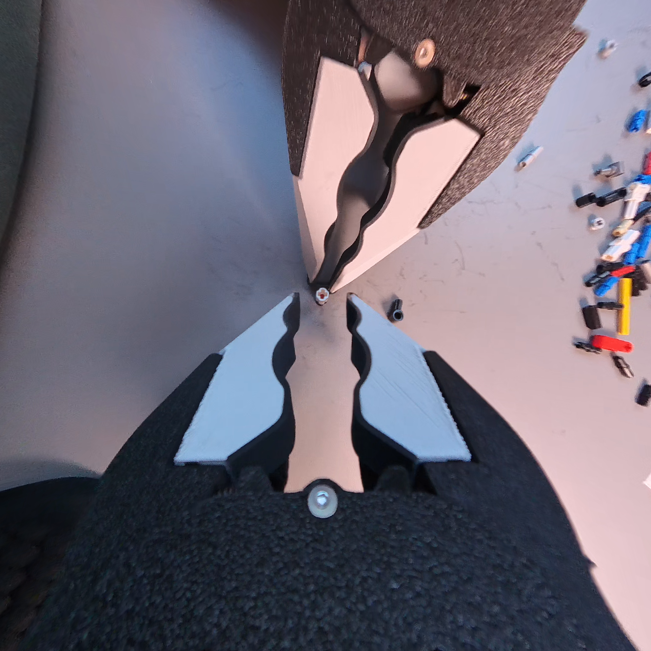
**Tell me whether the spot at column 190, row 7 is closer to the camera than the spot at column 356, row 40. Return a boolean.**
false

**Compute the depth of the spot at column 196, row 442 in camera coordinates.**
0.066 m

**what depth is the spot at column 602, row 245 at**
0.192 m

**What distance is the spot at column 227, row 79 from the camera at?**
0.169 m

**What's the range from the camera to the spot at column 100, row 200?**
0.165 m

